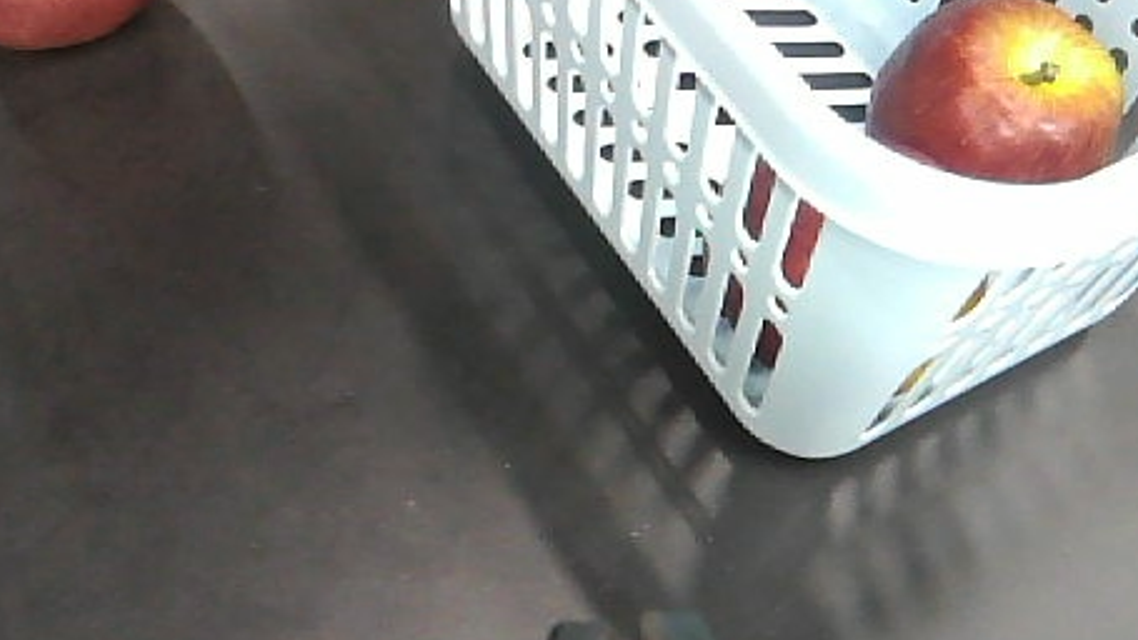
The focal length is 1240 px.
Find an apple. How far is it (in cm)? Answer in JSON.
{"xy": [996, 91], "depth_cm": 35.3}
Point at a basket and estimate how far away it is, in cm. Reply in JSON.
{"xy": [686, 11], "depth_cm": 26.0}
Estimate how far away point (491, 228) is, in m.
0.403
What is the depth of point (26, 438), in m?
0.340
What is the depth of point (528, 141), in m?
0.426
